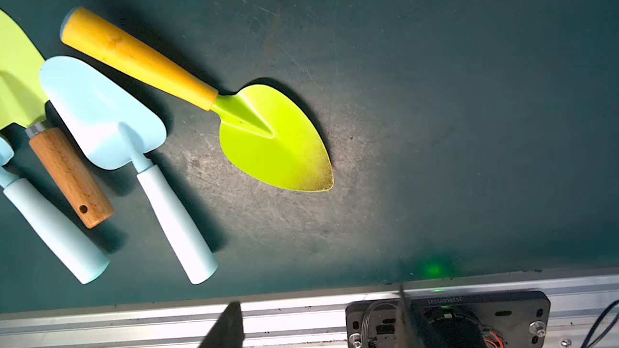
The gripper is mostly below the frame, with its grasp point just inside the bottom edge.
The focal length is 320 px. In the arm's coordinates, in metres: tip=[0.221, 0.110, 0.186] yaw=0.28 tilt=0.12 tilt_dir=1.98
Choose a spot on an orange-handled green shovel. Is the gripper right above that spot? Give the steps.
Orange-handled green shovel: pixel (270, 138)
Spot straight below the gripper: (324, 129)
Error right in the image ≈ -0.044 m
Error up in the image ≈ -0.006 m
Image right, in the arm's axes = (cos(yaw), sin(yaw)) = (cos(0.28), sin(0.28)) = (0.961, 0.276)
Image up, in the arm's axes = (-sin(yaw), cos(yaw)) = (-0.276, 0.961)
Move = error right × image right + error up × image up = -0.044 × (0.961, 0.276) + (-0.006) × (-0.276, 0.961) = (-0.041, -0.018) m
New position = tip + move = (0.221, 0.110) + (-0.041, -0.018) = (0.180, 0.092) m
Length of the move = √((-0.041)² + (-0.018)²) = 0.045 m
Lined up (within 0.02 m)? 0.045 ≥ 0.02, so no
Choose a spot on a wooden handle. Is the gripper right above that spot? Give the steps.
Wooden handle: pixel (88, 32)
Spot straight below the gripper: (324, 129)
Error right in the image ≈ -0.154 m
Error up in the image ≈ 0.071 m
Image right, in the arm's axes = (cos(yaw), sin(yaw)) = (cos(0.28), sin(0.28)) = (0.961, 0.276)
Image up, in the arm's axes = (-sin(yaw), cos(yaw)) = (-0.276, 0.961)
Move = error right × image right + error up × image up = -0.154 × (0.961, 0.276) + 0.071 × (-0.276, 0.961) = (-0.168, 0.026) m
New position = tip + move = (0.221, 0.110) + (-0.168, 0.026) = (0.053, 0.136) m
Length of the move = √((-0.168)² + 0.026²) = 0.170 m
Lined up (within 0.02 m)? 0.170 ≥ 0.02, so no
